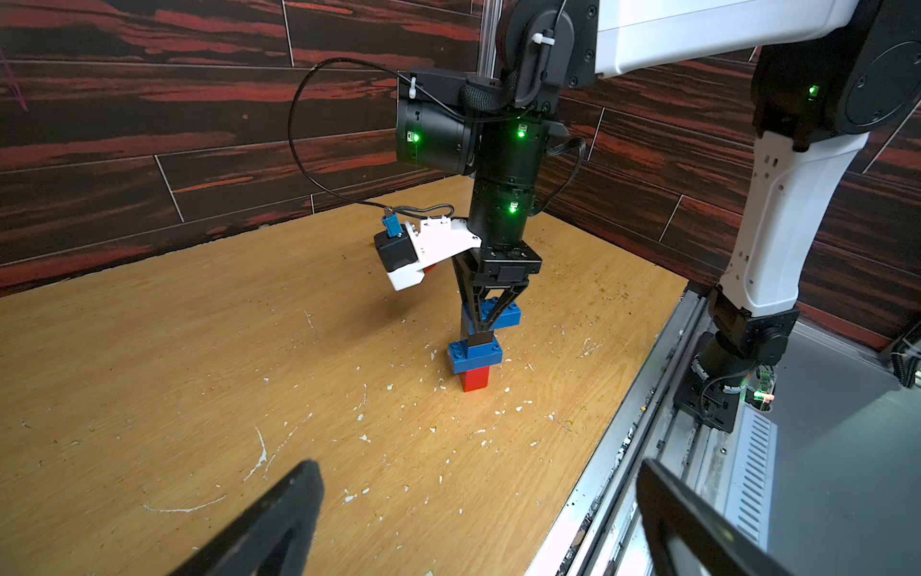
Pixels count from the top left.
What is the separation between the fingertips and the blue oblong studded brick at column 474, row 355 (mm)?
approximately 287mm
